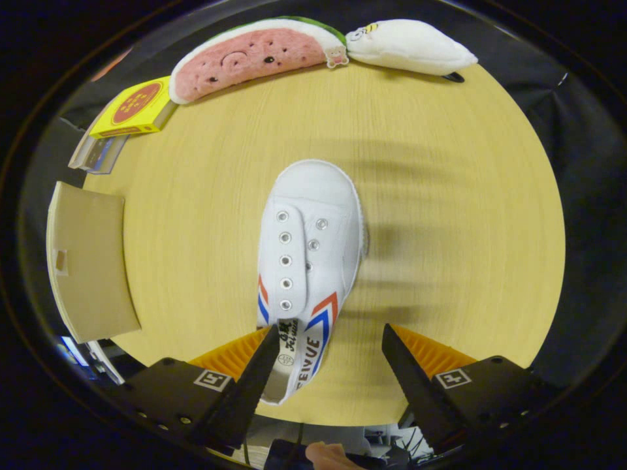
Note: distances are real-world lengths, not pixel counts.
spatial distance the spot at (218, 374) to the spot at (428, 230):
20.4 cm
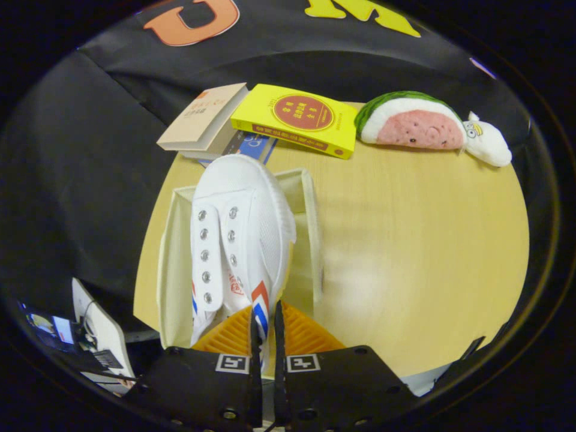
spatial distance the watermelon-slice plush toy @ (410, 123) to the pale wooden round table @ (422, 240):
26.0 cm
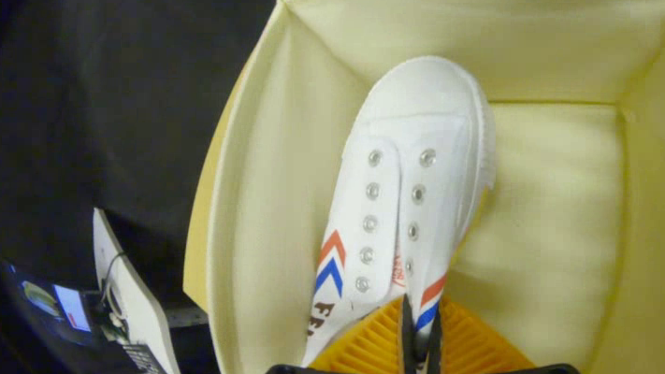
spatial distance the spot at (302, 341) to the spot at (342, 27):
19.4 cm
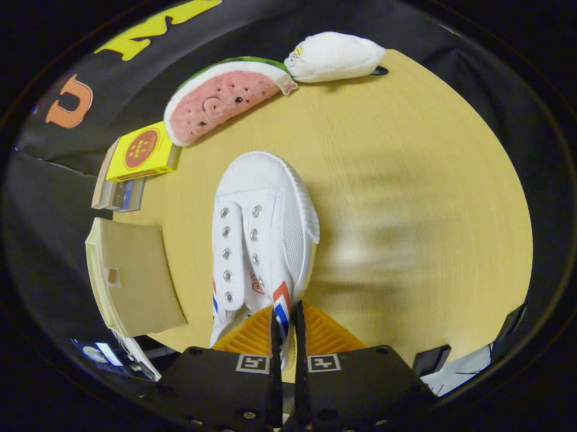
spatial distance the wooden table @ (413, 180) to the tan cardboard storage box @ (134, 276):
49.4 cm
